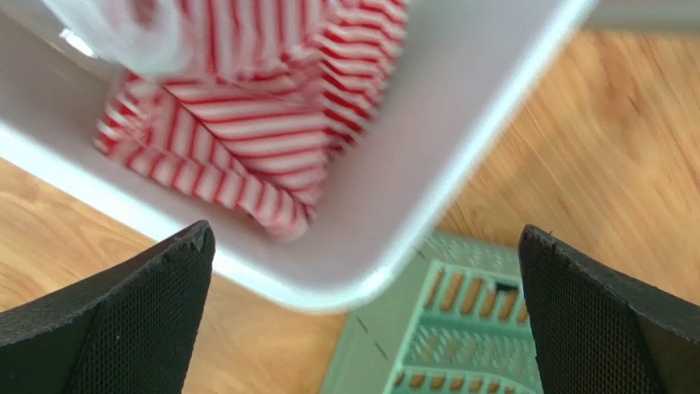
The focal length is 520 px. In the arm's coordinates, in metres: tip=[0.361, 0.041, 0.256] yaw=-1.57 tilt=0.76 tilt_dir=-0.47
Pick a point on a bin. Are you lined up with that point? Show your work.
Bin: at (499, 92)
Going straight down, the gripper lands at: (273, 160)
Error right in the image ≈ 0.103 m
Error up in the image ≈ 0.033 m
Image right, in the arm's axes = (cos(yaw), sin(yaw)) = (cos(-1.57), sin(-1.57)) = (0.001, -1.000)
Image up, in the arm's axes = (-sin(yaw), cos(yaw)) = (1.000, 0.001)
Move = error right * image right + error up * image up = 0.103 * (0.001, -1.000) + 0.033 * (1.000, 0.001) = (0.033, -0.103) m
Goal = tip + move = (0.361, 0.041) + (0.033, -0.103) = (0.394, -0.062) m
Distance to move = sqrt(0.033^2 + (-0.103)^2) = 0.108 m
Lined up (within 0.02 m)? 0.108 >= 0.02, so no
